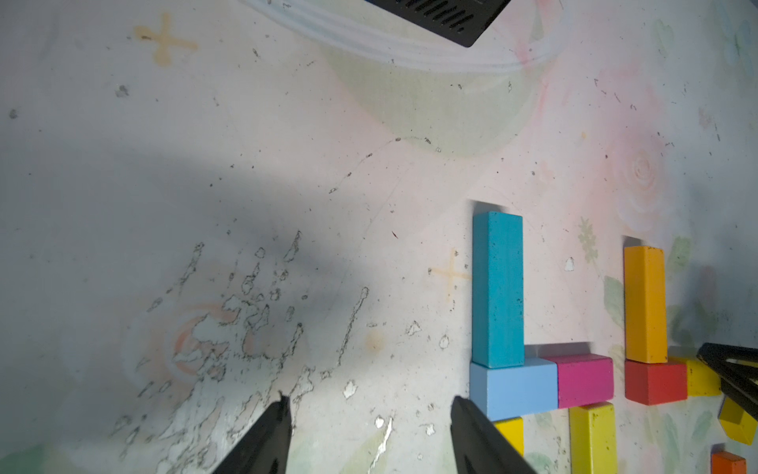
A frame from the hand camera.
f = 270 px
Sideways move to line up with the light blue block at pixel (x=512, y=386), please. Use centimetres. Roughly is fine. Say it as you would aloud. Right eight centimetres
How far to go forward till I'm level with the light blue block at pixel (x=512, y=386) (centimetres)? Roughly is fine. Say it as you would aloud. Four centimetres
